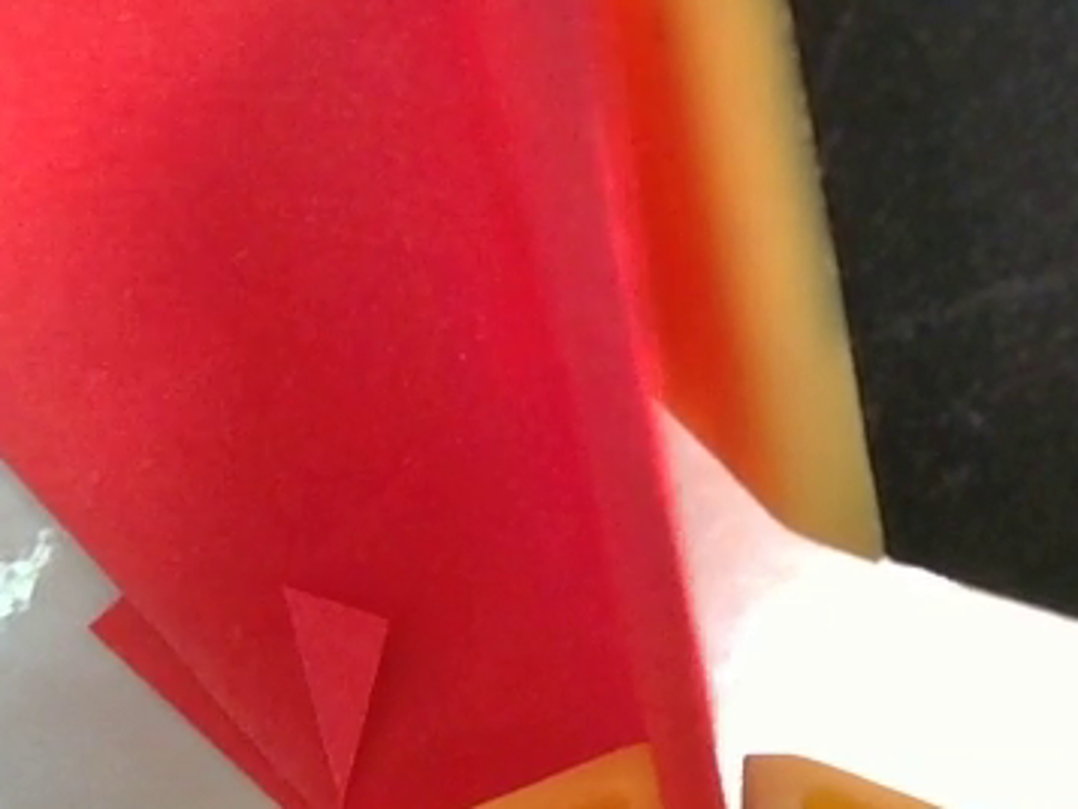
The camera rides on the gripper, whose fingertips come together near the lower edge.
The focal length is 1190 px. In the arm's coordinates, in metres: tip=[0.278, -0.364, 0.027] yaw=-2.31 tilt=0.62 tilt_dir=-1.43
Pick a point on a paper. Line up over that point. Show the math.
Paper: pixel (218, 92)
Going straight down, the gripper lands at: (667, 763)
Offset right in the image ≈ -0.037 m
Offset up in the image ≈ 0.056 m
Image right, in the arm's axes = (cos(yaw), sin(yaw)) = (cos(-2.31), sin(-2.31)) = (-0.674, -0.739)
Image up, in the arm's axes = (-sin(yaw), cos(yaw)) = (0.739, -0.674)
Move = offset right × image right + offset up × image up = -0.037 × (-0.674, -0.739) + 0.056 × (0.739, -0.674) = (0.066, -0.010) m
Target = tip + move = (0.278, -0.364) + (0.066, -0.010) = (0.344, -0.374) m
Length of the move = √(0.066² + (-0.010)²) = 0.067 m
Lined up already (within 0.02 m)? 0.067 ≥ 0.02, so no
